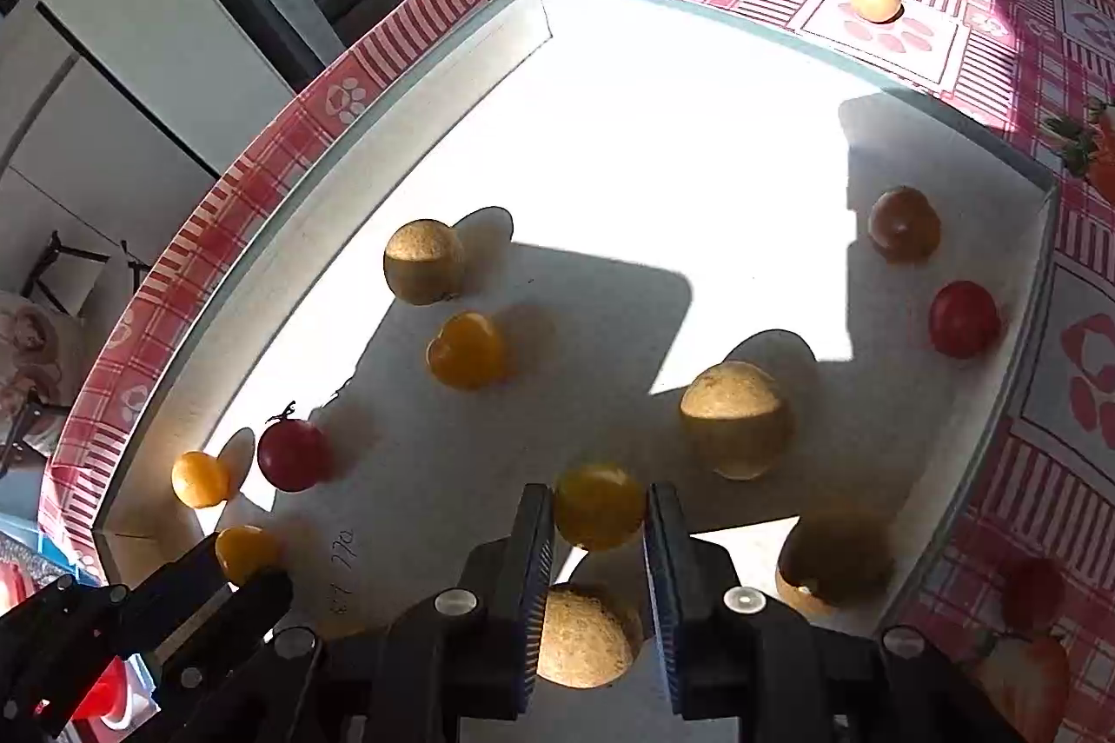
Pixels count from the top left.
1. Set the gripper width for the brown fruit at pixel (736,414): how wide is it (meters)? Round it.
~0.02m
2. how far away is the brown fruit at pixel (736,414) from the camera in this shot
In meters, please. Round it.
~0.11m
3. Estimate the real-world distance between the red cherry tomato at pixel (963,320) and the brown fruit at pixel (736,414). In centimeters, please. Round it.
~7cm
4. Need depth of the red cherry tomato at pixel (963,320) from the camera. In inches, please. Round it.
~5in
